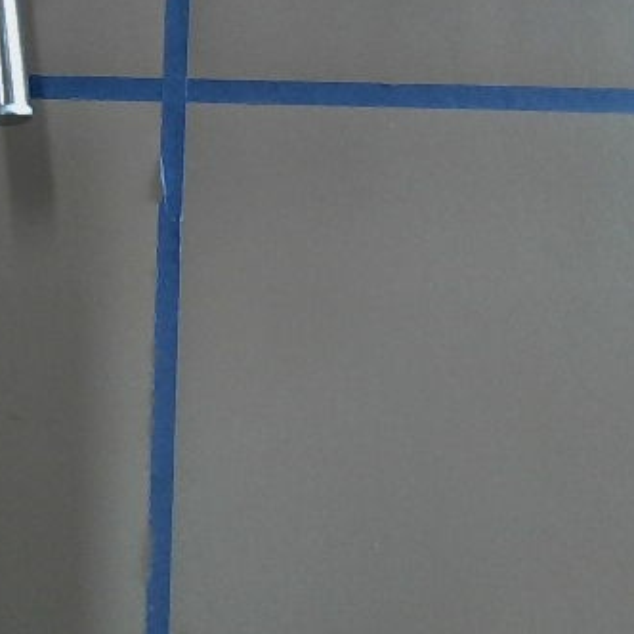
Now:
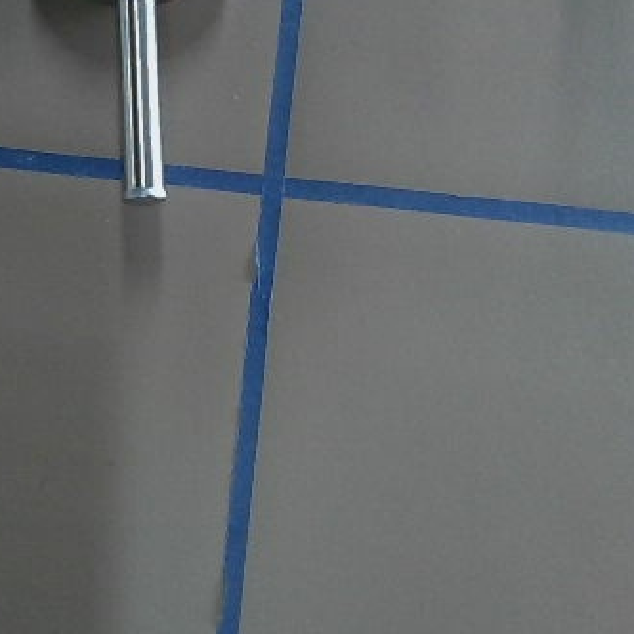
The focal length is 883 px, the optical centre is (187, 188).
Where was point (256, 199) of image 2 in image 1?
[157, 107]
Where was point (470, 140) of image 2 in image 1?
[401, 18]
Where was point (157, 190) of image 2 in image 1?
[19, 106]
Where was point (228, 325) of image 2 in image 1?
[134, 254]
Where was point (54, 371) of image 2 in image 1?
out of view
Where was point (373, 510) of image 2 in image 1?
[311, 446]
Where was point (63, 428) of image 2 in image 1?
out of view
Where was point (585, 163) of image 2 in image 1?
[537, 34]
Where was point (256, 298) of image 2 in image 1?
[165, 221]
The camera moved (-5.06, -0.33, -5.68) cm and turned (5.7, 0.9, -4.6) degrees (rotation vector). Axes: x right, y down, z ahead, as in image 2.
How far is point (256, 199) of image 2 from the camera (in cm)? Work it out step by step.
Match in image 1: (157, 107)
Lens distortion: small
Corrected for the turn = (157, 107) rotated by (-5.7, -0.9, 4.6) degrees = (146, 192)
Disparity in x = 146 - 256 = -110 px
Pixels from centre = 146 - 187 = -41 px
Depth = (focal length * move right - pixels from centre * move ahead) / disparity = (883 * (-5.06) - (-41) * (-5.68)) / (-110) = (-4467.98 - 232.88) / (-110) = -4700.86 / (-110) = 42.7 cm
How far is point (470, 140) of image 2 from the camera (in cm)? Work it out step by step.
Match in image 1: (401, 18)
Lens distortion: small
Corrected for the turn = (401, 18) rotated by (-5.7, -0.9, 4.6) degrees = (393, 125)
Disparity in x = 393 - 470 = -77 px
Pixels from centre = 393 - 187 = 206 px
Depth = (focal length * move right - pixels from centre * move ahead) / disparity = (883 * (-5.06) - 206 * (-5.68)) / (-77) = (-4467.98 - (-1170.08)) / (-77) = -3297.9 / (-77) = 42.8 cm
